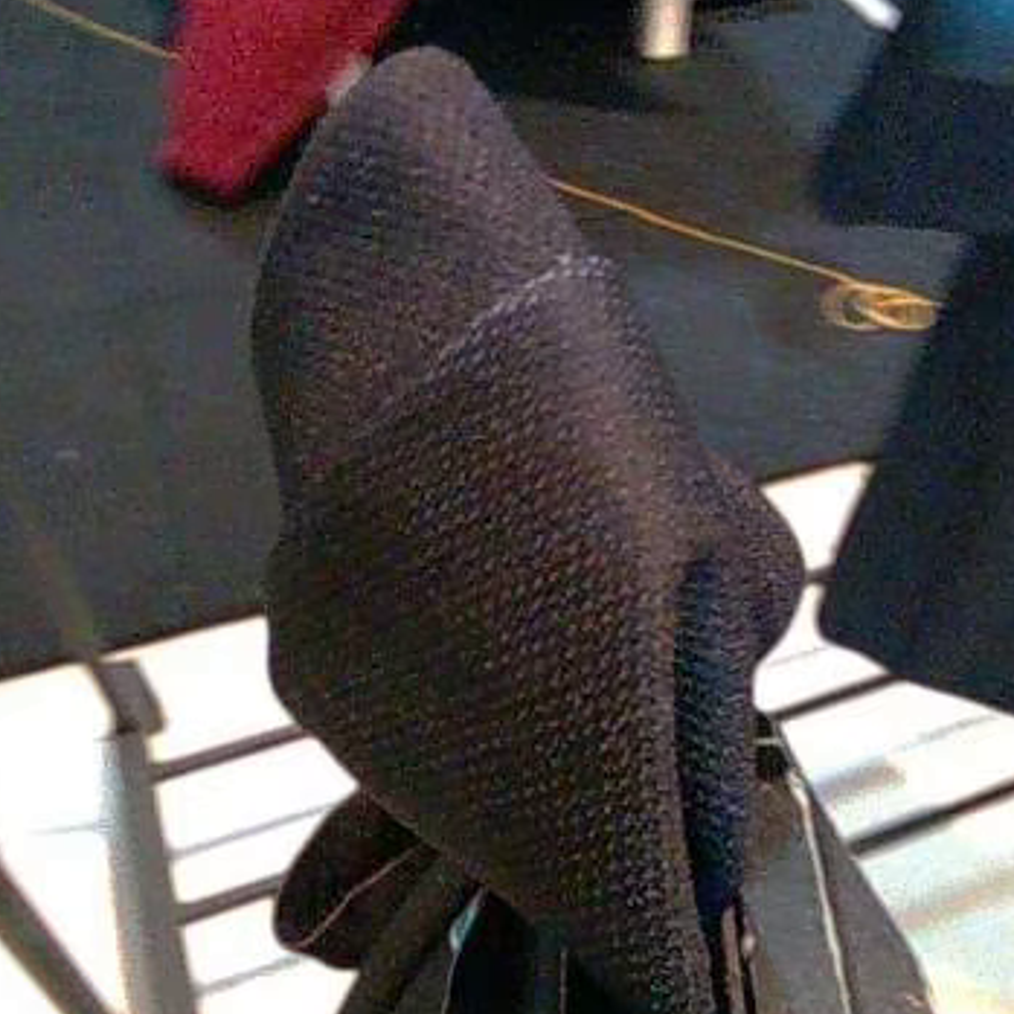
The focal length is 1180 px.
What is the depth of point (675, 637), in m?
0.067
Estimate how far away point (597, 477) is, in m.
0.066
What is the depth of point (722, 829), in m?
0.072
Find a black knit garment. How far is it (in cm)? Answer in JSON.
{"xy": [530, 594], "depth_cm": 6.5}
